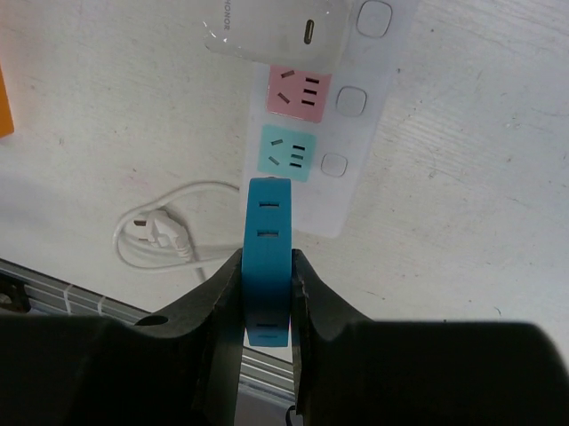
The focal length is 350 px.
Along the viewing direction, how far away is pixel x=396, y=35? roughly 171 mm
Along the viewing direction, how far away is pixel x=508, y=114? roughly 209 mm
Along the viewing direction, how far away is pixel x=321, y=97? roughly 196 mm
